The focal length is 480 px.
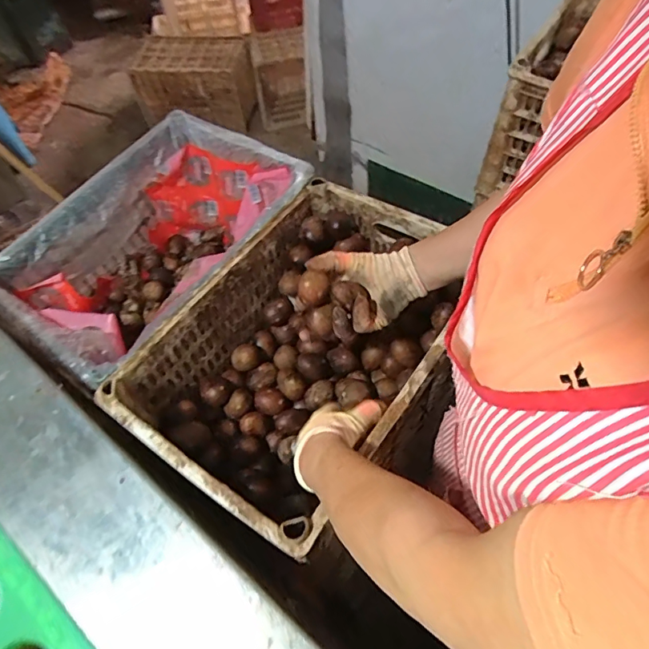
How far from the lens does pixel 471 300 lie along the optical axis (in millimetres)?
296

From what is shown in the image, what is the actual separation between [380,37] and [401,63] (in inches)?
3.02

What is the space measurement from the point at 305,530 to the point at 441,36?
3.464 feet

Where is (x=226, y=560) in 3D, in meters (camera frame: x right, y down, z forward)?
(-0.085, 0.204, 0.414)

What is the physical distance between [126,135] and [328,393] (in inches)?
91.15

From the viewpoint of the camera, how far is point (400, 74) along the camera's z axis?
1143 millimetres

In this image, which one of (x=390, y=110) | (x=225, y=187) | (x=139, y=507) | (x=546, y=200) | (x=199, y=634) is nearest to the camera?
(x=546, y=200)

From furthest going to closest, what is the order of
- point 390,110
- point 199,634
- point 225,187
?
point 390,110 > point 225,187 > point 199,634

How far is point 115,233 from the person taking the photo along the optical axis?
80.9 cm

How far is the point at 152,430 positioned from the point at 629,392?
0.46 metres

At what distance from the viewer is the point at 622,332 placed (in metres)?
0.18

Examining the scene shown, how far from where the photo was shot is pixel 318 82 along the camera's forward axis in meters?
1.47

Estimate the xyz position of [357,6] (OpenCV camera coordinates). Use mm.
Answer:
(77, -735, 1102)

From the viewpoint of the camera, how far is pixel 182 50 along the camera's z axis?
1945 millimetres

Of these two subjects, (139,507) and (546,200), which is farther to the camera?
(139,507)

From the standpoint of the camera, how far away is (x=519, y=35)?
3.015 ft

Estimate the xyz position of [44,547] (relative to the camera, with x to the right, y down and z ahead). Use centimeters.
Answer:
(-24.9, 19.9, 42.5)

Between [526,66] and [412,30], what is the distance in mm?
487

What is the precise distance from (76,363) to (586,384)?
57.4 cm

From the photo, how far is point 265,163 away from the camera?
0.77 meters

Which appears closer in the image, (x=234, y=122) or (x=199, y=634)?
(x=199, y=634)

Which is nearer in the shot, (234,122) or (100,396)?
(100,396)

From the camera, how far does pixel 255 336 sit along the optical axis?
0.74 metres
